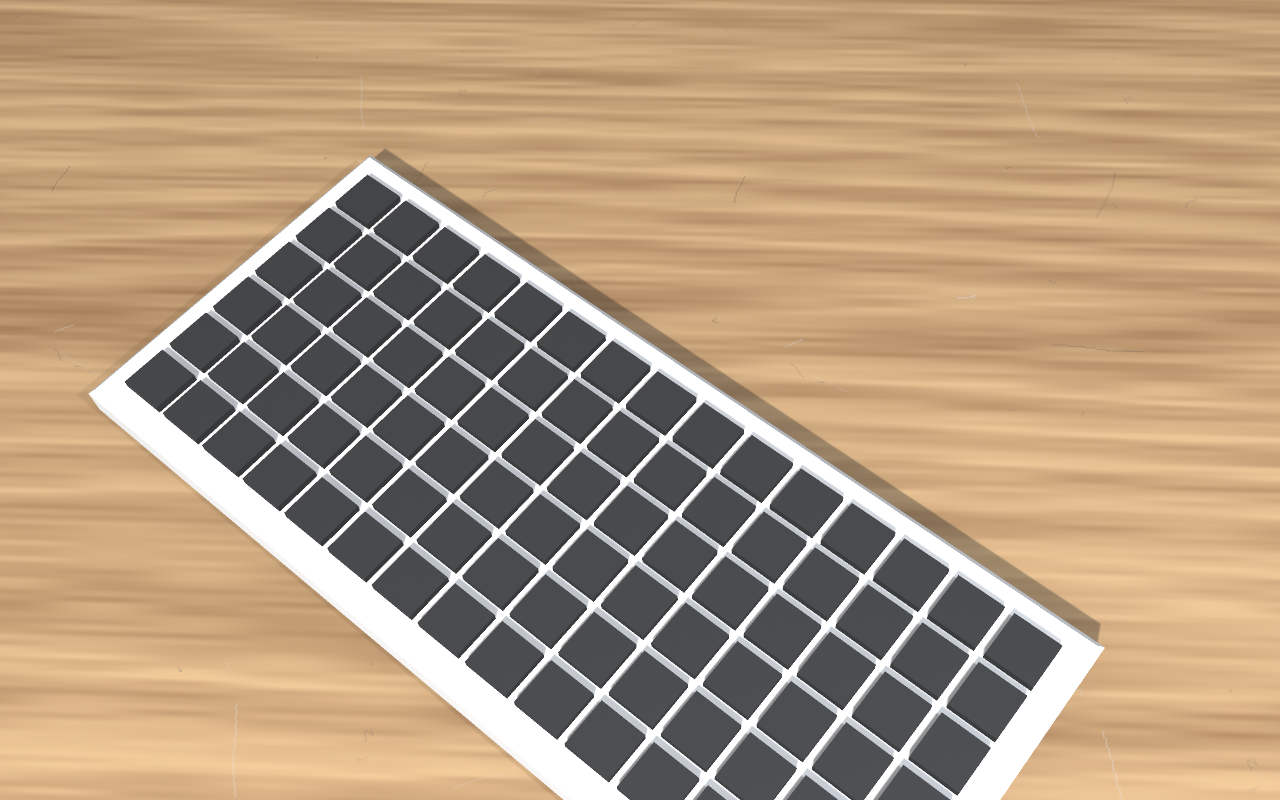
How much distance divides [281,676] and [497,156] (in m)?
0.209

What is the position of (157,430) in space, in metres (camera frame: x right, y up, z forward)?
(-0.155, -0.010, 0.445)

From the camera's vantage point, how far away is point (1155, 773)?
0.394 meters

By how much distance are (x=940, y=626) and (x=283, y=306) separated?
23.8 centimetres

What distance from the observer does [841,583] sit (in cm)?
40.8

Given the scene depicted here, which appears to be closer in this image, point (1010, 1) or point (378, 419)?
point (378, 419)

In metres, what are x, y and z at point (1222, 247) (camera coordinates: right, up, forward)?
(0.205, 0.054, 0.488)

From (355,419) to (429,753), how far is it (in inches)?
4.31

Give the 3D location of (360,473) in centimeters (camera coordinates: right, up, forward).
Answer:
(-8.7, -2.3, 43.2)

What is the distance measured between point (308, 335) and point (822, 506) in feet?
0.582

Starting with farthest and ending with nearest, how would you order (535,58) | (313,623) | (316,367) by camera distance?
(535,58)
(316,367)
(313,623)

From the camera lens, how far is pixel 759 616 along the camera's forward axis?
1.324 ft

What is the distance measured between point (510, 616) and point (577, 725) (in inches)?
1.52

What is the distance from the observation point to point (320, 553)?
1.382ft

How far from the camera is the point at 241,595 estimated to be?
43.0 centimetres

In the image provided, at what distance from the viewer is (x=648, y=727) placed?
15.37 inches

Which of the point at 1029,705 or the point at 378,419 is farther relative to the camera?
the point at 378,419

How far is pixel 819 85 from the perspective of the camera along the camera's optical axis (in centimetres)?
53.3

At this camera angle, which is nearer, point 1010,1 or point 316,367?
point 316,367

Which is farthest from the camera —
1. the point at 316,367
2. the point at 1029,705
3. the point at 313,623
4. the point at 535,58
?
the point at 535,58

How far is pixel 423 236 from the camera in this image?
0.480 meters

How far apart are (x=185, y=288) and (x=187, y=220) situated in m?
0.031

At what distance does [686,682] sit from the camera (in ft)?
1.302
